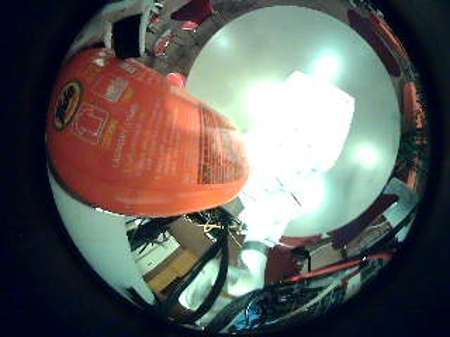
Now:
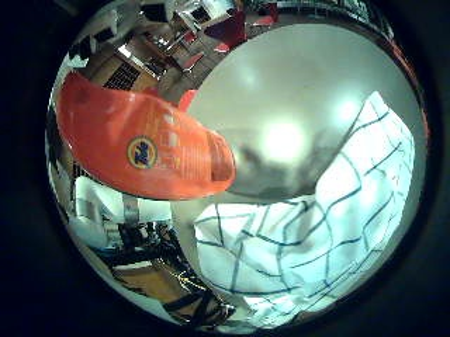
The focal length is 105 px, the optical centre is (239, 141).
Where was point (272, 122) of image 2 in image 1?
[235, 99]
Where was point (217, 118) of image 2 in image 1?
[206, 101]
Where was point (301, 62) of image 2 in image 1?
[252, 55]
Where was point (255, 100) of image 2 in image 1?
[225, 87]
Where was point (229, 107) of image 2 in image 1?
[212, 93]
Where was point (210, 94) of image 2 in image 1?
[197, 86]
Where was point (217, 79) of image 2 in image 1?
[199, 73]
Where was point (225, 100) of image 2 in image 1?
[208, 89]
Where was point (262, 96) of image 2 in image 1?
[229, 84]
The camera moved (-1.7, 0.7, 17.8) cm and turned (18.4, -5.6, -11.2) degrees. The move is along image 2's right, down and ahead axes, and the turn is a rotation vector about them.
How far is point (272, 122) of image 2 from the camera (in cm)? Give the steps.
Same point in image 1: (235, 99)
Lens distortion: small
With the camera's turn undone = (235, 99) rotated by (-18.4, 5.6, 11.2) degrees = (250, 135)
Disparity in x = 250 - 272 = -22 px
Pixels from centre = 250 - 239 = 11 px
Depth = (focal length × move right - pixels from centre × move ahead) / disparity = (105 × (-1.7) - 11 × 17.8) / (-22) = (-178.5 - 195.8) / (-22) = -374.3 / (-22) = 17.0 cm
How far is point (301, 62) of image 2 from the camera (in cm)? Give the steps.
Same point in image 1: (252, 55)
Lens distortion: too large to triangulate
Depth ≈ 17.6 cm
